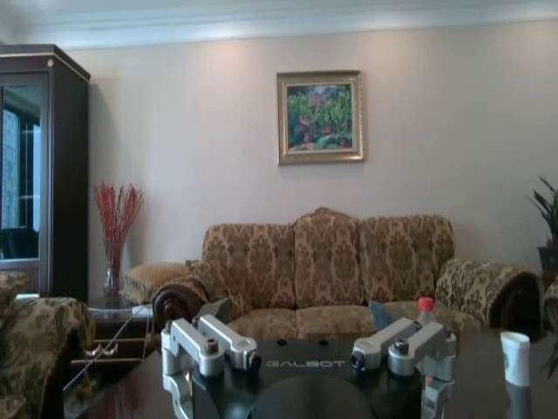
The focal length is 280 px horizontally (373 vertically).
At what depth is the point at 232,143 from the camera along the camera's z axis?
104.13 inches

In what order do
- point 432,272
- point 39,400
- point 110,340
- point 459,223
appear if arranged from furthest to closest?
point 459,223 > point 432,272 > point 110,340 > point 39,400

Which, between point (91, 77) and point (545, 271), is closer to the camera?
point (545, 271)

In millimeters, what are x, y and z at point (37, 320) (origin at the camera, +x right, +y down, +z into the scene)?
(-1008, 326, 1159)

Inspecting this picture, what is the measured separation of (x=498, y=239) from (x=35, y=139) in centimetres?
401.8

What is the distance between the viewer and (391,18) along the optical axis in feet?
8.78

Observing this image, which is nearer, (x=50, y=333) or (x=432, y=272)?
(x=50, y=333)

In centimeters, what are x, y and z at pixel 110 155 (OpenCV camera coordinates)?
(-162.1, -42.1, 265.3)

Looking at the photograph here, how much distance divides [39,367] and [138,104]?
2054 mm

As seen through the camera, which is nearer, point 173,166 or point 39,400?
point 39,400

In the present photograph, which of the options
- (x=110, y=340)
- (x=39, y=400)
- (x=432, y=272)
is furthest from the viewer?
(x=432, y=272)

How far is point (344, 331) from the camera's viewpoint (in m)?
1.59

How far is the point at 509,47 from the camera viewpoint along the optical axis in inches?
104.59

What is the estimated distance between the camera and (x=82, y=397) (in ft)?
4.29

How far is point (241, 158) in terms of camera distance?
8.650 ft

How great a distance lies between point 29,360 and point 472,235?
10.145 feet

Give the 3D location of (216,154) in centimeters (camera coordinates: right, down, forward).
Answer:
(-61.0, -42.2, 264.0)

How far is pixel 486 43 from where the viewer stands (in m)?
2.66

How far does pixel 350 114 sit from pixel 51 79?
8.238 feet

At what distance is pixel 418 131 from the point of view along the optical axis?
8.619 feet

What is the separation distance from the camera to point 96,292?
8.446 ft

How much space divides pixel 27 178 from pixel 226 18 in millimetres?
1977

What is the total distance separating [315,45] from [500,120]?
1.80 m
